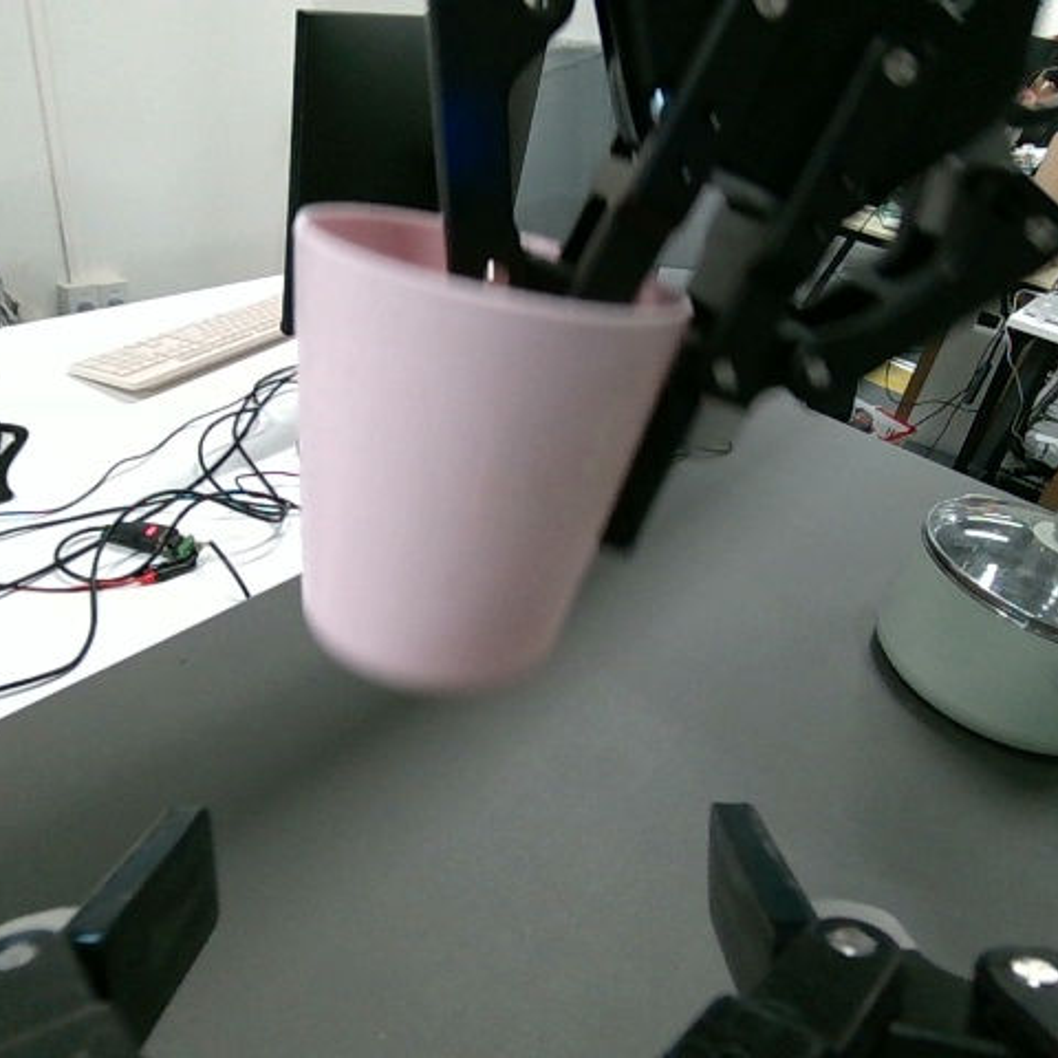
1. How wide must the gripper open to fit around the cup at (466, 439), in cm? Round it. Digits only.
7
